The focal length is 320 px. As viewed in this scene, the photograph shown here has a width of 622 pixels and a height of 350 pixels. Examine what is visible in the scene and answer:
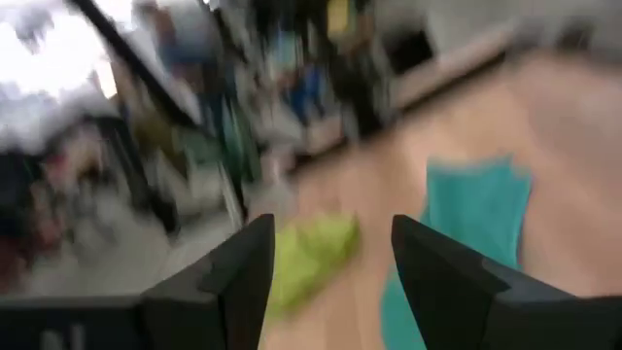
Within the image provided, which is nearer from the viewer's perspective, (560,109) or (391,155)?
(560,109)

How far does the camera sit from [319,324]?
0.408 meters

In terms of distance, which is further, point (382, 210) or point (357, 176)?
point (357, 176)

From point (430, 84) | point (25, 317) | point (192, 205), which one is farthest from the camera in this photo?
point (192, 205)

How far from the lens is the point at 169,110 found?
0.668m

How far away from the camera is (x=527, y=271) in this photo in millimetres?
320

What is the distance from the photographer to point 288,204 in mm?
677

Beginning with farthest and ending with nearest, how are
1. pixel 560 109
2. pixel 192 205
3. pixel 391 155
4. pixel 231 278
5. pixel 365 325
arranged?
pixel 192 205 > pixel 391 155 > pixel 560 109 > pixel 365 325 > pixel 231 278

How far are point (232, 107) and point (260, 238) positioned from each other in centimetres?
56.0

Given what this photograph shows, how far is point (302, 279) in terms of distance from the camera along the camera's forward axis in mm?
455

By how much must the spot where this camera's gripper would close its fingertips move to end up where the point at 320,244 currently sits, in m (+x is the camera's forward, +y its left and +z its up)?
(0.371, -0.002, -0.086)

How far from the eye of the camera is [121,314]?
34 millimetres

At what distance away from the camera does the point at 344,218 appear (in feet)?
1.643

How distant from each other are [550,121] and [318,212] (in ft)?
1.297

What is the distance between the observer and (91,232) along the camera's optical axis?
10.185 feet

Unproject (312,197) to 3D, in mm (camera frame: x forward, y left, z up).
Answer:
(651, -1, -45)

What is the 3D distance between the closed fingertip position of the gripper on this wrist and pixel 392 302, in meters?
0.307

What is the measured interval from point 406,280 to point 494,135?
0.489m

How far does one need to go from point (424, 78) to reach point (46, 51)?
305.6 cm

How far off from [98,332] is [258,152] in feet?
2.030

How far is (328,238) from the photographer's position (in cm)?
47.1

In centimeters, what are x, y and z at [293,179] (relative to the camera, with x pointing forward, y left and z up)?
(75.8, 4.5, -0.8)

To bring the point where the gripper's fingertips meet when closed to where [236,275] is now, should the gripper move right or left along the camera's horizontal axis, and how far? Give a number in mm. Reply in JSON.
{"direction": "left", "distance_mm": 26}

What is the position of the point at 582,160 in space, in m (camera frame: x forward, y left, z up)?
(0.381, -0.330, 0.018)

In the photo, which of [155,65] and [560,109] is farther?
[155,65]

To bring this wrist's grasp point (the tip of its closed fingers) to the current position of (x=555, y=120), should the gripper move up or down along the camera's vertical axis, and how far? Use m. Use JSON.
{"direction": "up", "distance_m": 0.100}

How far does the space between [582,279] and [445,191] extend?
19.1 cm
